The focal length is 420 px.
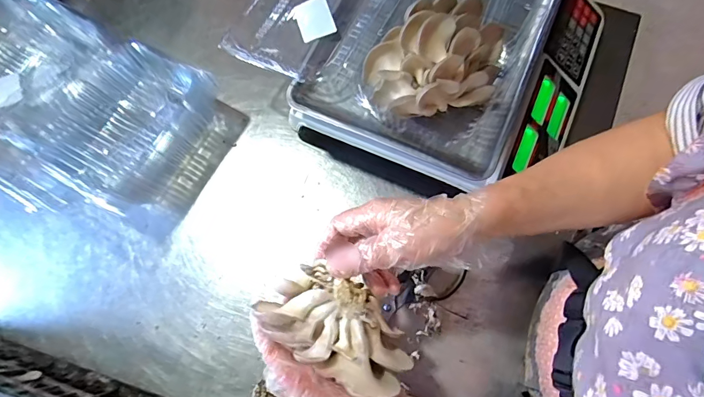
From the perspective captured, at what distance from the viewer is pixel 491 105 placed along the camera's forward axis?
18.16 inches

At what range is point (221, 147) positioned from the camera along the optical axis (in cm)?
58.3

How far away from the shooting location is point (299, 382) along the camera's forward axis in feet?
1.04

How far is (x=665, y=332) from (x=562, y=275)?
22.8 cm

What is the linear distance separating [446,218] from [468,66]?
184 millimetres

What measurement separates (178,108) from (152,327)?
0.28 m

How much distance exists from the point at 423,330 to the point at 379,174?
0.20 m

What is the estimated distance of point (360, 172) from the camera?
1.836 ft

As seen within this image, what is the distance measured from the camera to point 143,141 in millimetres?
559

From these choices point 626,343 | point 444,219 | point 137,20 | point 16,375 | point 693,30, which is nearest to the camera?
point 626,343

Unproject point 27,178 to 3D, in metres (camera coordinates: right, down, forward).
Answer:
(-0.443, -0.028, 0.584)

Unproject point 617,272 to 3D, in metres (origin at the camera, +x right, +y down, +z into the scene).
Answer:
(0.175, 0.049, 0.276)

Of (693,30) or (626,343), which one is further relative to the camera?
(693,30)

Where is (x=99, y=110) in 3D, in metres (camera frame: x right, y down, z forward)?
(-0.322, -0.113, 0.544)

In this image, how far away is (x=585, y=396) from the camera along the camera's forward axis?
26.9 centimetres

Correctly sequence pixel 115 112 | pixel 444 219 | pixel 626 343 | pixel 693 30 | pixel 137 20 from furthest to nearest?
pixel 693 30 → pixel 137 20 → pixel 115 112 → pixel 444 219 → pixel 626 343

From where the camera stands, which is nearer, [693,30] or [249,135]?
[249,135]

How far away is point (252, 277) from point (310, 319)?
0.708 feet

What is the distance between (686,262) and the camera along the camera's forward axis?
0.22 meters

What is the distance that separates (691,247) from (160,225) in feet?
1.78

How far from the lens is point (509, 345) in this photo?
49.7 centimetres

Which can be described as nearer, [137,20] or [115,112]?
[115,112]

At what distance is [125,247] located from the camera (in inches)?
21.61
